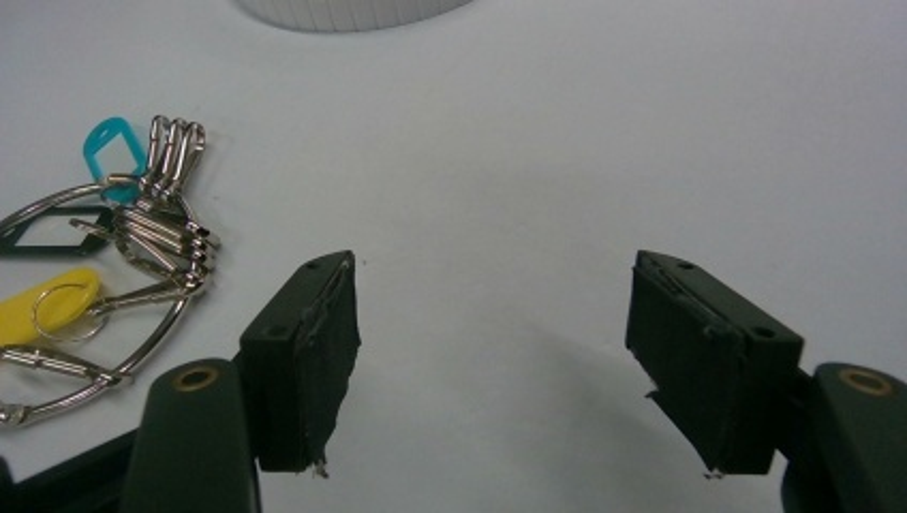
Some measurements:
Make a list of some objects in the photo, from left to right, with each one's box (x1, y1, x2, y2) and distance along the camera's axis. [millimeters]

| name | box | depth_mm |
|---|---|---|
| yellow key tag | [0, 267, 101, 346] | 143 |
| black key tag | [0, 205, 113, 256] | 167 |
| blue key tag | [83, 118, 145, 203] | 188 |

